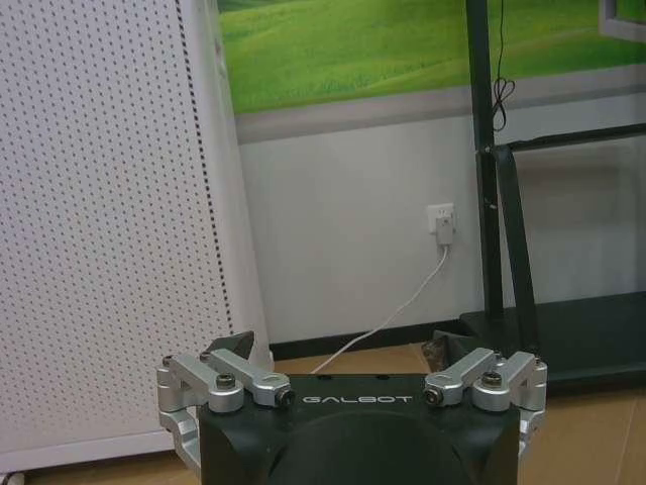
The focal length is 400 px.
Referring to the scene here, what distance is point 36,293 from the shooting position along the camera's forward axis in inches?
28.87

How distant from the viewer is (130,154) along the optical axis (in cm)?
70.3

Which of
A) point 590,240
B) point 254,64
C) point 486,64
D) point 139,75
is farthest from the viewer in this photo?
point 590,240

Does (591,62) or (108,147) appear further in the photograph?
(591,62)

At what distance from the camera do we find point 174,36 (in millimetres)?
678

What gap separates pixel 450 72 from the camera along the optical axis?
3.799 ft

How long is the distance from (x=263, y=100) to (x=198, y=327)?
70.4 centimetres

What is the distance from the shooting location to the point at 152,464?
0.84 m

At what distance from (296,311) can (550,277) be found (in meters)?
0.82

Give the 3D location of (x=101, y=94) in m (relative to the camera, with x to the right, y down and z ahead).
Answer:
(-0.386, -0.267, 0.685)

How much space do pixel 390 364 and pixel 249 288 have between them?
0.52 m

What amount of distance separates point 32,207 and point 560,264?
139.8 centimetres

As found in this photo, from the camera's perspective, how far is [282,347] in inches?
49.81

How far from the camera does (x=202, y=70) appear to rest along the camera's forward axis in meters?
0.71

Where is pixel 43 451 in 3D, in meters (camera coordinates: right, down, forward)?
(-0.551, 0.398, 0.778)

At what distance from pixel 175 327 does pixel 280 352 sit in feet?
1.83

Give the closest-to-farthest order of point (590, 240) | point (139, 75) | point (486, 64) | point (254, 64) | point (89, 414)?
1. point (139, 75)
2. point (89, 414)
3. point (486, 64)
4. point (254, 64)
5. point (590, 240)

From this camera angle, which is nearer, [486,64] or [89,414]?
[89,414]

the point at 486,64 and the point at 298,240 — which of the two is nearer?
the point at 486,64

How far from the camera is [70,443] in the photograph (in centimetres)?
78.0

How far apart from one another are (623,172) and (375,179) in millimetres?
772

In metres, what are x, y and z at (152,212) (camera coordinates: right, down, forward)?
(-0.311, -0.065, 0.720)

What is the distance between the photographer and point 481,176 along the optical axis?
1092 mm
